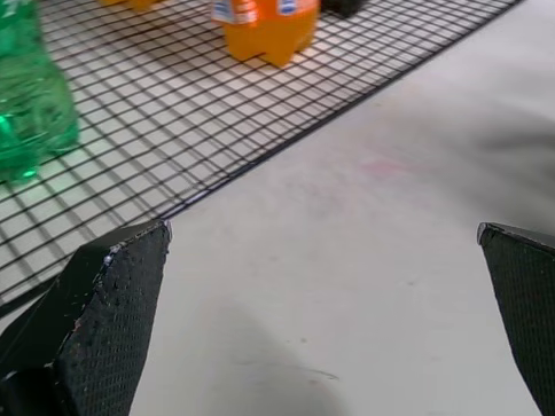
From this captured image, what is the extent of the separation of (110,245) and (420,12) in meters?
0.340

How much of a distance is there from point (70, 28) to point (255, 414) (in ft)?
0.991

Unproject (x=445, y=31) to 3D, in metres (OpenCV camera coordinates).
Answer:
(0.122, -0.129, 0.323)

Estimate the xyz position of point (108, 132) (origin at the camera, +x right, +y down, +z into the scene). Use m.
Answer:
(-0.089, -0.040, 0.239)

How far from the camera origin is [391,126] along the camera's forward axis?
241 millimetres

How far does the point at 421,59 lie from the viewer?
11.66 inches

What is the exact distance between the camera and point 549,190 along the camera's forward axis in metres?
0.206

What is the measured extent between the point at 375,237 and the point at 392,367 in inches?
2.20

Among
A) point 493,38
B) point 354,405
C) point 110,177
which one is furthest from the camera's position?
point 493,38

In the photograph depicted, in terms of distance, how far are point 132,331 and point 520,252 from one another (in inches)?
2.89

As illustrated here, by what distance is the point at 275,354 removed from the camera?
151 millimetres

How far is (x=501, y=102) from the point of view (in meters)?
0.258

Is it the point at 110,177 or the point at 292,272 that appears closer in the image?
the point at 292,272

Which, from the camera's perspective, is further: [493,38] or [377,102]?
[493,38]

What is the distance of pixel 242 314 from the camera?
0.531 ft

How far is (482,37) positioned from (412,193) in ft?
0.595

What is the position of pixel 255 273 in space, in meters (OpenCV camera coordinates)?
(-0.009, 0.025, 0.175)

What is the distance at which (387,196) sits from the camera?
0.204m

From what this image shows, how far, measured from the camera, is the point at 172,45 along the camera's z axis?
30.5cm

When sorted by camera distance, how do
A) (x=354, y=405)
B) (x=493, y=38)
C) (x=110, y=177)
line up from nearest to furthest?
(x=354, y=405) → (x=110, y=177) → (x=493, y=38)

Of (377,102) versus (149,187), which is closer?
(149,187)

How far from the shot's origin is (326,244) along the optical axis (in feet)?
0.606

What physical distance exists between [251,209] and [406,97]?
4.91 inches
